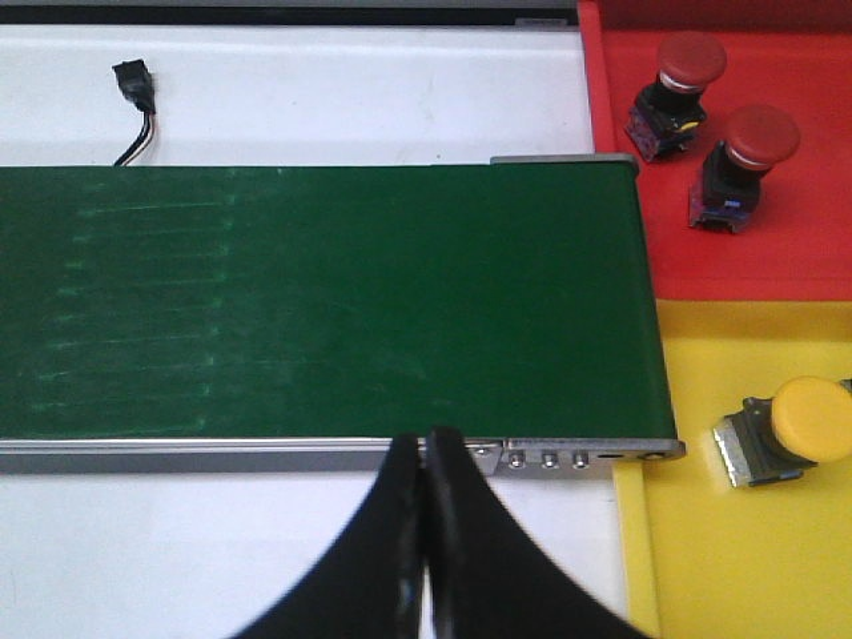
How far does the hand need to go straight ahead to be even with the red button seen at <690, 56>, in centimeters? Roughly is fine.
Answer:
30 centimeters
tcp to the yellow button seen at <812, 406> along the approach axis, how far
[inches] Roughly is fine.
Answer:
6 inches
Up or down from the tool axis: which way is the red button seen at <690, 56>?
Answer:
up
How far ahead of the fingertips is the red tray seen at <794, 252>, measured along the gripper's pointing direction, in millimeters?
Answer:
292 millimeters
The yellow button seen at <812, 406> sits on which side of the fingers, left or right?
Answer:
right
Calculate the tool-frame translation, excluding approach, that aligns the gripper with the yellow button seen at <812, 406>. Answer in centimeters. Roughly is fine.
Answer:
17 centimeters right and 7 centimeters down
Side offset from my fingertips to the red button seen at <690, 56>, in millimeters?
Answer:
146 millimeters right
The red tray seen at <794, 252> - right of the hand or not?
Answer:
yes
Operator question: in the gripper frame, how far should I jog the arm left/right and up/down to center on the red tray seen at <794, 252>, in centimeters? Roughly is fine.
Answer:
22 centimeters right and 4 centimeters down
